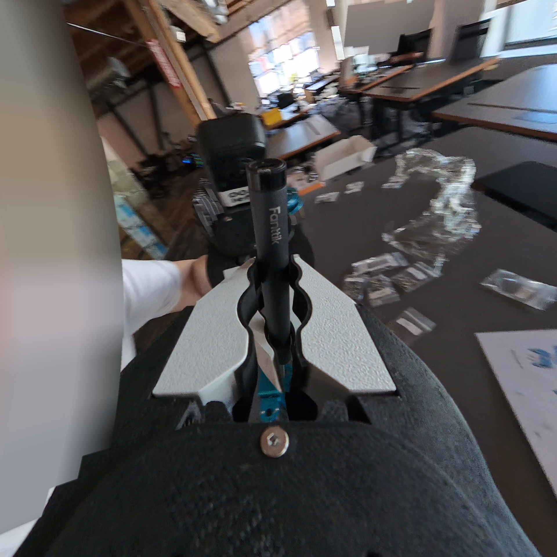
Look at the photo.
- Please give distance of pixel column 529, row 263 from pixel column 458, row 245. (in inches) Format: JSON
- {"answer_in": 3.4}
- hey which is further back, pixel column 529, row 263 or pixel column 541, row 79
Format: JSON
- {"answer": "pixel column 541, row 79"}
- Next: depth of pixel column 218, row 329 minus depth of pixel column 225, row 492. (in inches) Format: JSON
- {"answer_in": 1.6}
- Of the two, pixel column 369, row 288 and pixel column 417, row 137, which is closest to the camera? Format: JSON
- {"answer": "pixel column 369, row 288"}
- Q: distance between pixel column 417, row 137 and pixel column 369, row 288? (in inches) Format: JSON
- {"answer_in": 139.3}
